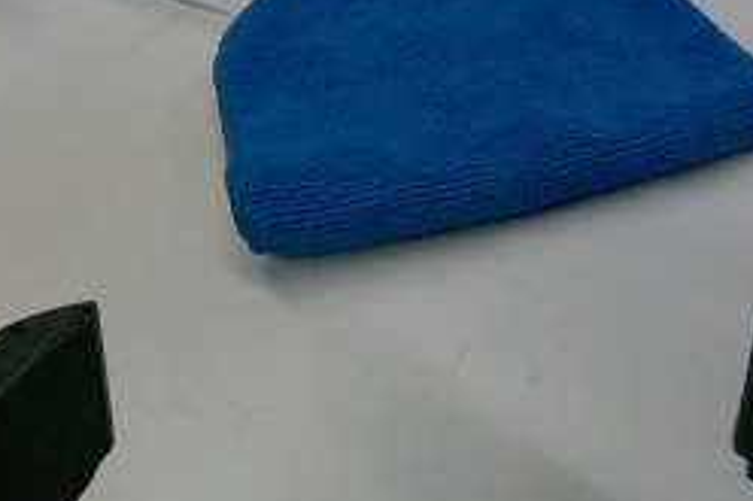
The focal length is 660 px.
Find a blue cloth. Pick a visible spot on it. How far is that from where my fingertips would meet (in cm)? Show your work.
Where the fingertips would meet: pixel (412, 329), depth ≈ 11.2 cm
Blue cloth: pixel (481, 74), depth ≈ 22.2 cm
Forward = object depth - fingertip depth = 22.2 - 11.2 = 11.0 cm
Right of the fingertips ≈ 3.2 cm
Down from the fingertips ≈ -7.8 cm
Total distance = √(forward² + right² + down²) = √(11.0² + 3.2² + (-7.8)²) = 13.9 cm
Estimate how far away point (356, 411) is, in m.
0.165
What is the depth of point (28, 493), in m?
0.072
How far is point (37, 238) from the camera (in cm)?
23.7
